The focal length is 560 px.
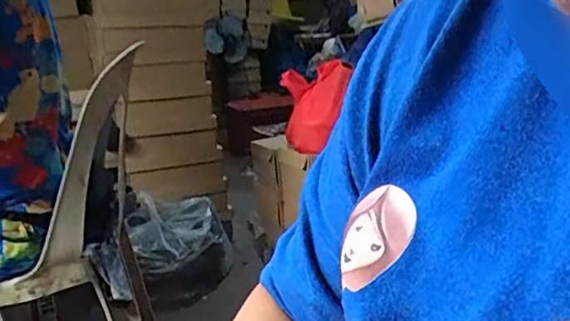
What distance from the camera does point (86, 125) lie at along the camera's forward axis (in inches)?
35.32

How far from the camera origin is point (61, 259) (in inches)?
37.19

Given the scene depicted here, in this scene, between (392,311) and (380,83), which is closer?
(392,311)

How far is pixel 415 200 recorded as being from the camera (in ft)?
0.70

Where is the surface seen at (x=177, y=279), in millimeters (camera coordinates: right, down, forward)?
(-315, 346, 1625)

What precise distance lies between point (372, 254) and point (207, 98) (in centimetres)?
193.7

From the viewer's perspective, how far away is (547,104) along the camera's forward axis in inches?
6.89

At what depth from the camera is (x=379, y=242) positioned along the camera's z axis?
212 millimetres

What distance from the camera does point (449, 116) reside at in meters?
0.20

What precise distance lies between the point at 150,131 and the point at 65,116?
31.82 inches

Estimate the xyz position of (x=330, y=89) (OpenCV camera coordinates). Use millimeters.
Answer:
(92, -145, 1134)

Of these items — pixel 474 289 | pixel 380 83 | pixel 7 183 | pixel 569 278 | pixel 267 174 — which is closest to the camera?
pixel 569 278

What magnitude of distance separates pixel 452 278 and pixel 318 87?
98.8 cm

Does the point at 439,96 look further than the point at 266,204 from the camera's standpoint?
No

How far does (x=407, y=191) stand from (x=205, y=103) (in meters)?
1.95

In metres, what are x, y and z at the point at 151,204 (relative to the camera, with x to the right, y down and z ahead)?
(-0.429, 0.140, 1.786)

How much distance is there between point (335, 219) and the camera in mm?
275

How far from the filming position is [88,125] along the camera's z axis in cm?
89.8

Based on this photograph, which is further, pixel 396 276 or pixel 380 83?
pixel 380 83

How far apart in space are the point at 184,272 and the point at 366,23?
87.8cm

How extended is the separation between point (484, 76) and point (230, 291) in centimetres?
164.3

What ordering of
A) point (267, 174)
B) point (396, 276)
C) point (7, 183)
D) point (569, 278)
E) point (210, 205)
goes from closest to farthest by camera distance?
point (569, 278)
point (396, 276)
point (7, 183)
point (267, 174)
point (210, 205)

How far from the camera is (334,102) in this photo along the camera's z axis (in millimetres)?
1121
